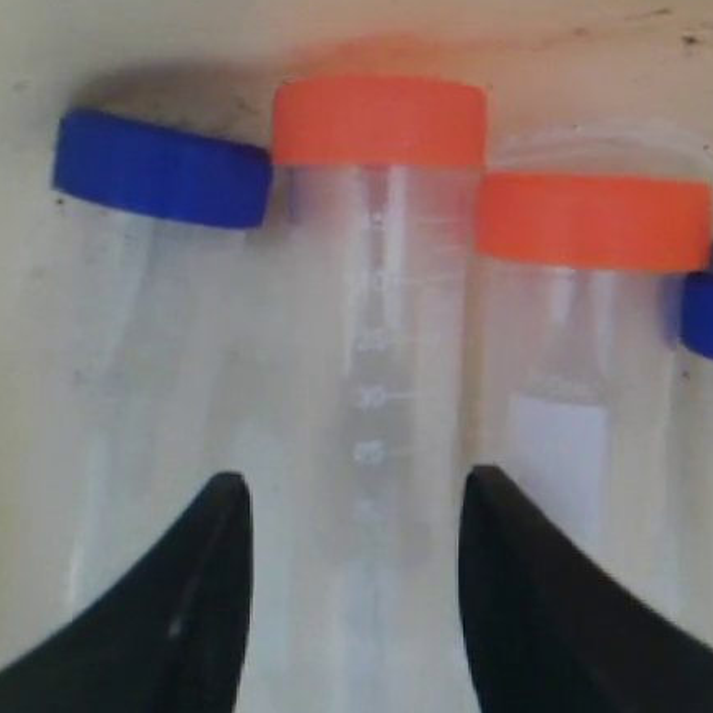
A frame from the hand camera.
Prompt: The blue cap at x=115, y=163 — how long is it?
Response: About 3 centimeters.

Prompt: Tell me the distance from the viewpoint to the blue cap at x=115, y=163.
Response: About 12 centimeters.

